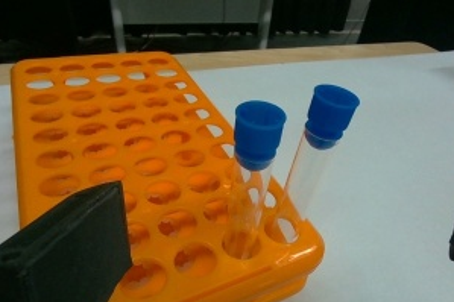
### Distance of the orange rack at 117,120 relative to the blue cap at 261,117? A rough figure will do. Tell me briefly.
Close to 14 cm.

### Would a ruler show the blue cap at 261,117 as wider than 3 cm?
no

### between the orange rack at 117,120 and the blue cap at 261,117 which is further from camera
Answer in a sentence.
I'd go with the orange rack.

